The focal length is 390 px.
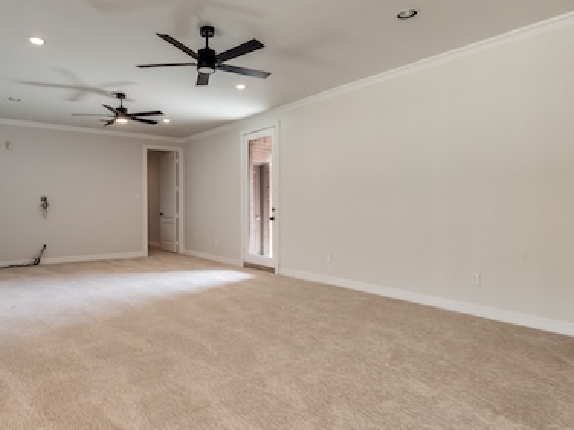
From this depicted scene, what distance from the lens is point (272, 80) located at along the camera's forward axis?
16.1 feet

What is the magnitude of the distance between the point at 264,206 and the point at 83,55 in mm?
4165

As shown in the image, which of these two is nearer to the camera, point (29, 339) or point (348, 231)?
point (29, 339)

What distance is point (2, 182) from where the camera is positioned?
21.6 ft

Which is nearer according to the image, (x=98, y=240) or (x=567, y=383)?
(x=567, y=383)

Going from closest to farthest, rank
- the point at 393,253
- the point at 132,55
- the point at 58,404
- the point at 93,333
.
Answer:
the point at 58,404, the point at 93,333, the point at 132,55, the point at 393,253

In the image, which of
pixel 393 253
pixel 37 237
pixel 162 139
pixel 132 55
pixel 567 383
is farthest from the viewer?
pixel 162 139

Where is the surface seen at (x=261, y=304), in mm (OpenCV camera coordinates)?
(-314, 1008, 4436)

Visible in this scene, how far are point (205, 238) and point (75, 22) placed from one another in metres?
5.44

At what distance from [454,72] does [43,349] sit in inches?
184

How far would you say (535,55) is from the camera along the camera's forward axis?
12.4ft

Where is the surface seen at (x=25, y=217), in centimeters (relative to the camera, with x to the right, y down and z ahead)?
(-499, 4, 686)

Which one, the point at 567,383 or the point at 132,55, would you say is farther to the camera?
the point at 132,55

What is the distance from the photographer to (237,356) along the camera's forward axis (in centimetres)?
292

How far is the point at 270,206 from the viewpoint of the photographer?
6872 millimetres

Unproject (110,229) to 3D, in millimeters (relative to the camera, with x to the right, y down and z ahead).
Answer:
(-3783, 305, 7904)

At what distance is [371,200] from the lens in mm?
5111

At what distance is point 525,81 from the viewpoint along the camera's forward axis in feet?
12.6

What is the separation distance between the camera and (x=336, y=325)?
148 inches

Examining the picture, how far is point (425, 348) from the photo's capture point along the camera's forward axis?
10.6 ft

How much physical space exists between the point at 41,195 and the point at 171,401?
6.49 metres

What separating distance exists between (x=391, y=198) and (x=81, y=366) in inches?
148

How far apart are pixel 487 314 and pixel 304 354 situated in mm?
2117
